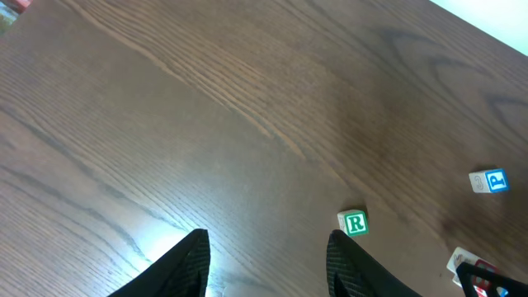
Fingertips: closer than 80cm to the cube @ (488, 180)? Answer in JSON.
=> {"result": true}
